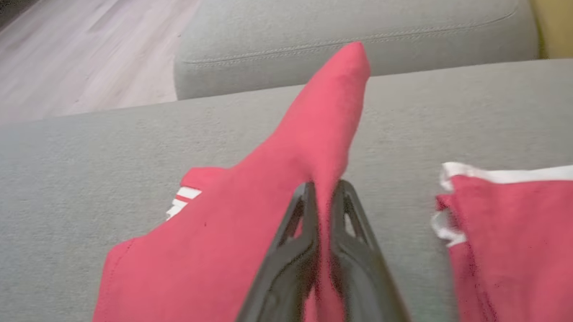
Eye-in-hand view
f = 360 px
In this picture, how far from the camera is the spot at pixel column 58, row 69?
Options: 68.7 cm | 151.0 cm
151.0 cm
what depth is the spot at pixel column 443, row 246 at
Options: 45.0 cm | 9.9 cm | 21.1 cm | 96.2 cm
21.1 cm
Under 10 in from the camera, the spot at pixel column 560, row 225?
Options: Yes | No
Yes
